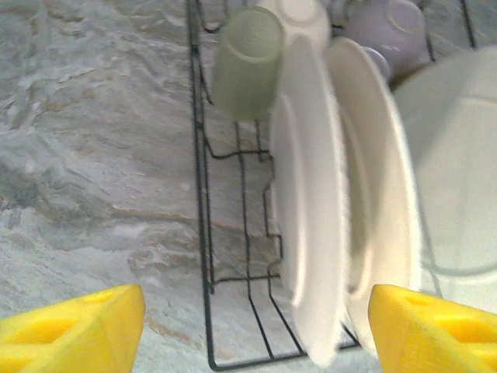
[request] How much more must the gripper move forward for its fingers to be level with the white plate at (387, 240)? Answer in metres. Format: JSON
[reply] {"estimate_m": 0.07}
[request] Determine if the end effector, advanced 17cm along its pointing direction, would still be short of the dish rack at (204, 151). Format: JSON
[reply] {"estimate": true}
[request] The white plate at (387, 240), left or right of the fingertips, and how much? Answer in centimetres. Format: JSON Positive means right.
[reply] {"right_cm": 7}
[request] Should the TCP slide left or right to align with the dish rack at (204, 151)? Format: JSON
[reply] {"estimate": "left"}
